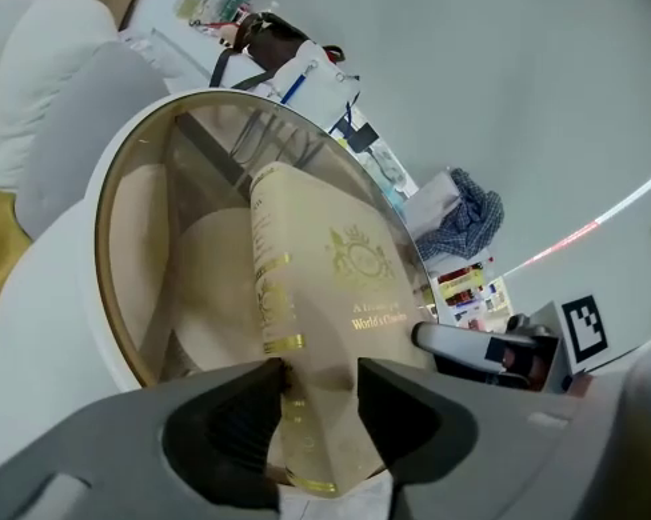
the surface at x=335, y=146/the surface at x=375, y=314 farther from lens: surface at x=335, y=146
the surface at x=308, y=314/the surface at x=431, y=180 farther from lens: surface at x=431, y=180
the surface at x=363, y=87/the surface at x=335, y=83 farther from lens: surface at x=363, y=87
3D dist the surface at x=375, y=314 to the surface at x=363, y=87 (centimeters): 82.5
